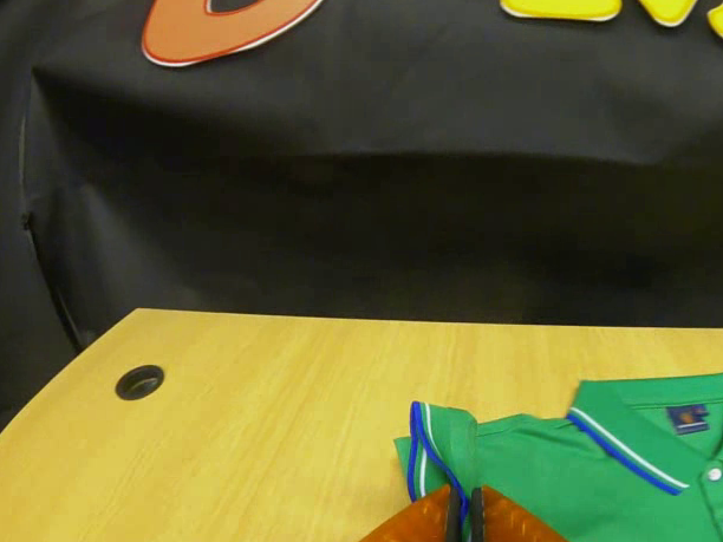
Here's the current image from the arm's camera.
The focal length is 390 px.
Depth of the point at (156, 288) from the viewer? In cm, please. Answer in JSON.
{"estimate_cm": 47.1}
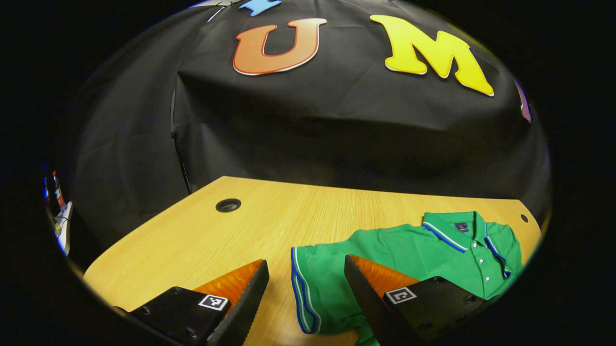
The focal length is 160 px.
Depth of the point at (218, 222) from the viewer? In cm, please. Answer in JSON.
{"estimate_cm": 24.0}
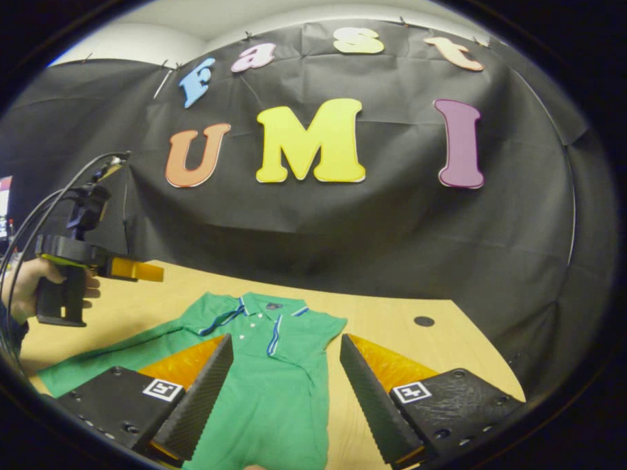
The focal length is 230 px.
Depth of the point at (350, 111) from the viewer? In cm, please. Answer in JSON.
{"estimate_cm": 56.5}
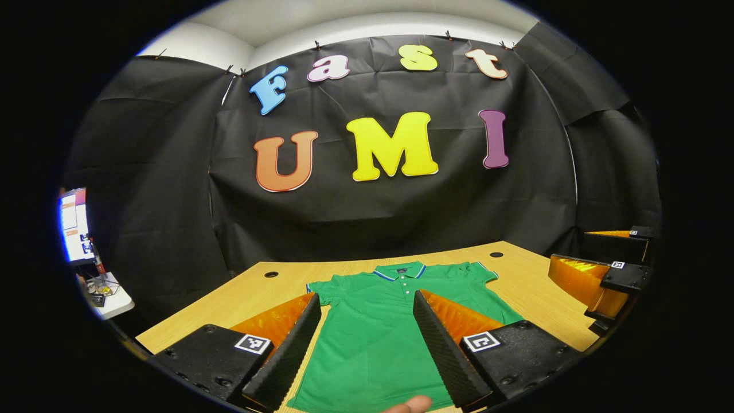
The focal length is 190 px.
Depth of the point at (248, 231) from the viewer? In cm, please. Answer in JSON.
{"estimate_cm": 74.2}
